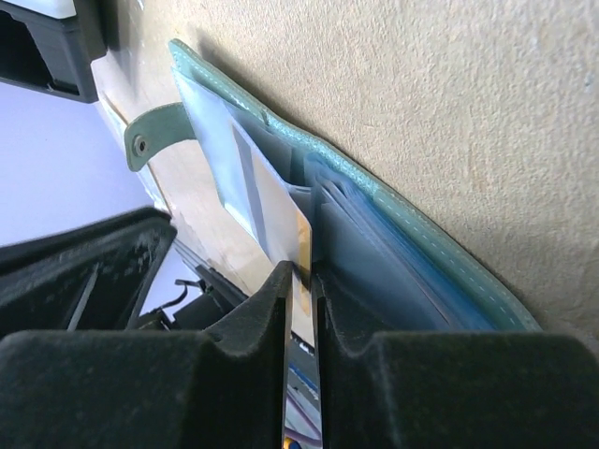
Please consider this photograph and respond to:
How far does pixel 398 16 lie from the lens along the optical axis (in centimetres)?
6.7

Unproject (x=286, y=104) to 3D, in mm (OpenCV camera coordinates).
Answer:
(-6, -39, 115)

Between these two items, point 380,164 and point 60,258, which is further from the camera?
point 60,258

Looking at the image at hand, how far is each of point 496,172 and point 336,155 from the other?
4.6 centimetres

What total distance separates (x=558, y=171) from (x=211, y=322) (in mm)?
426

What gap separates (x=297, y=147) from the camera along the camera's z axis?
0.115m

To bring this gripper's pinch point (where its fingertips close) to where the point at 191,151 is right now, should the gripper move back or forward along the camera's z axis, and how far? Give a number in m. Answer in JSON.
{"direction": "forward", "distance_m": 0.090}

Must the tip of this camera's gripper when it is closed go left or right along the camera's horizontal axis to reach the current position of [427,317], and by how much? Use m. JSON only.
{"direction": "right", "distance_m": 0.035}

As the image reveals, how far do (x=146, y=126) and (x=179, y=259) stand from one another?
604 millimetres

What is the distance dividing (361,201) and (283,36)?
49mm

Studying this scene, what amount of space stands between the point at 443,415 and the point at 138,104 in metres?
0.323

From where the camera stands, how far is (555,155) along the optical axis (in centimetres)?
5.8

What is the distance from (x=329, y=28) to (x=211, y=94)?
0.215 ft

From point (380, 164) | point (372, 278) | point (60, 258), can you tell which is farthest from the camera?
point (60, 258)

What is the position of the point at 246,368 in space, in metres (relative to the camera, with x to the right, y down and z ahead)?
(-0.007, 0.018, 0.046)

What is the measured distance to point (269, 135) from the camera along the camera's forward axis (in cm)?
12.3

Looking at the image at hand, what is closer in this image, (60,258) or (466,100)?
(466,100)

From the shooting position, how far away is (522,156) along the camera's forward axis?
0.063 metres

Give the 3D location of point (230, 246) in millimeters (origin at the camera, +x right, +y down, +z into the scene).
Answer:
(-63, 14, 307)

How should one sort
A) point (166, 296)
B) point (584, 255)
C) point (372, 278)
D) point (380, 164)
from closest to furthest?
point (584, 255)
point (380, 164)
point (372, 278)
point (166, 296)

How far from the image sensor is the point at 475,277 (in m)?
0.085

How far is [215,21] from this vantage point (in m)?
0.122

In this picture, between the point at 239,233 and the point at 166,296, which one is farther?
the point at 166,296

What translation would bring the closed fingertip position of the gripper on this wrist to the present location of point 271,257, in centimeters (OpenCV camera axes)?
(-1.5, -0.2, 2.8)

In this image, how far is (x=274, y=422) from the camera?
79mm

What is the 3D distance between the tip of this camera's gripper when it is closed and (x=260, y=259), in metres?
0.104

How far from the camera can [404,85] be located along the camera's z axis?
0.245 ft
